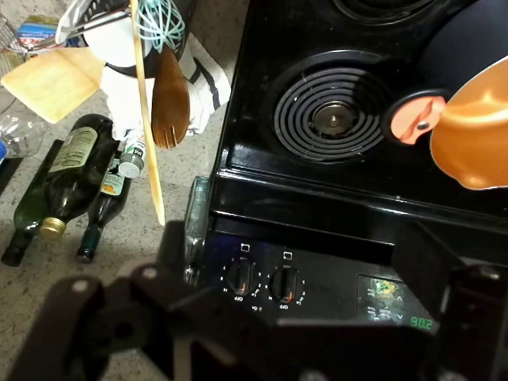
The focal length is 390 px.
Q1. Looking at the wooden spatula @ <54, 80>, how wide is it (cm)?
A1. Approximately 6.5 cm.

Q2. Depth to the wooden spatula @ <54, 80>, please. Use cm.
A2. Approximately 37.7 cm.

